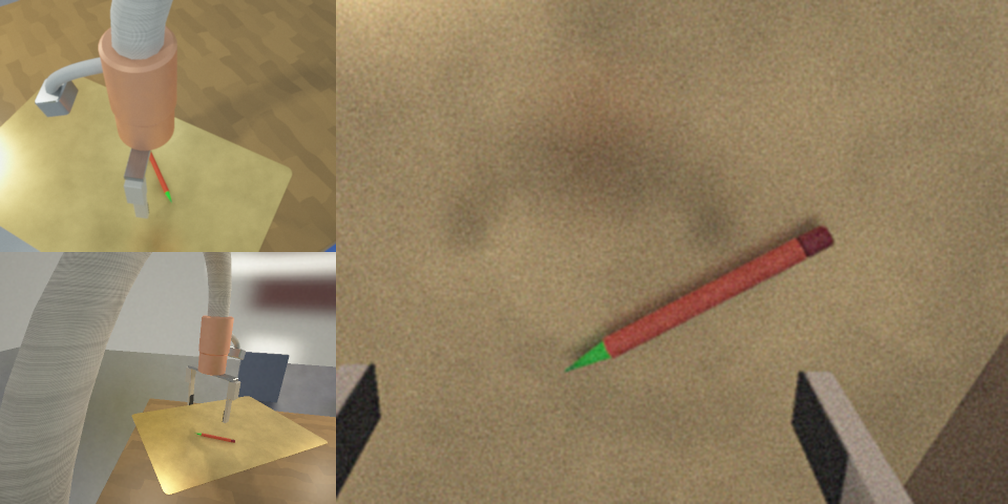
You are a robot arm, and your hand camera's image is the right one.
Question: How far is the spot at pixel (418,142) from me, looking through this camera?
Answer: 0.172 m

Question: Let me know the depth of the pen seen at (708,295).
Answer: 0.194 m

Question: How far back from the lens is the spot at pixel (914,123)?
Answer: 0.187 m

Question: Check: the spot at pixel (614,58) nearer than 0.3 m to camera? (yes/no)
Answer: yes

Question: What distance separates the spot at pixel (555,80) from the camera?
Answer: 0.169 m

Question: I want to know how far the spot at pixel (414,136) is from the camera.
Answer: 0.171 m

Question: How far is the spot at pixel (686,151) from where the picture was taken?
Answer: 0.182 m

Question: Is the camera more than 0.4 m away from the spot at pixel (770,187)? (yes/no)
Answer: no

